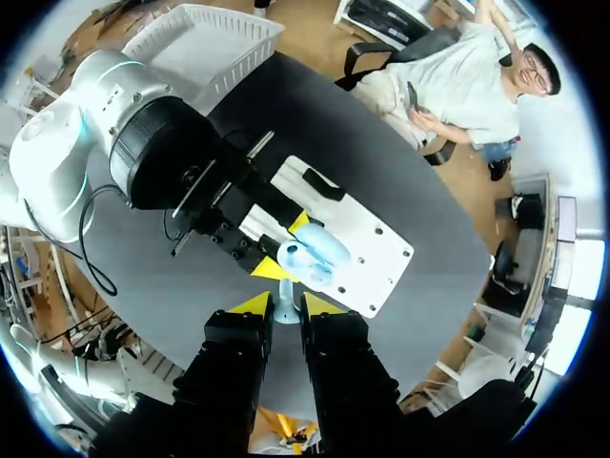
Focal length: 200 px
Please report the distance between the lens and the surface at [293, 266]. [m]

0.150

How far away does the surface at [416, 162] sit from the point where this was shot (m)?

0.360

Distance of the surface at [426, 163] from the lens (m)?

0.364

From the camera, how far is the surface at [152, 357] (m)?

0.584

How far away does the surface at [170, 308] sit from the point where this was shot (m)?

0.301

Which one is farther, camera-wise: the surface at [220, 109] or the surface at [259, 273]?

surface at [220, 109]

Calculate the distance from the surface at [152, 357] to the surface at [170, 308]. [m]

0.665

